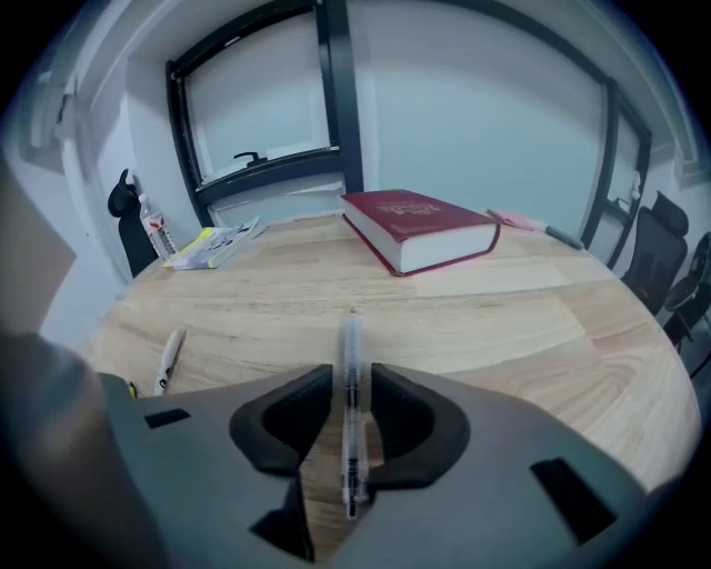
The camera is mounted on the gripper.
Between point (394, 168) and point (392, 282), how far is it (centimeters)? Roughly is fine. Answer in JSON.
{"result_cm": 73}
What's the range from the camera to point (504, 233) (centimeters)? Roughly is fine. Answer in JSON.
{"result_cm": 27}
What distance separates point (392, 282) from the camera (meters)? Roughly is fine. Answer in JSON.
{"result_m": 0.18}
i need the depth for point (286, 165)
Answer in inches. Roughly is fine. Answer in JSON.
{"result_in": 25}
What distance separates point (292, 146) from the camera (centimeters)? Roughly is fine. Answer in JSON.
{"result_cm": 63}
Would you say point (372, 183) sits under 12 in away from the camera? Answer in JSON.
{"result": false}
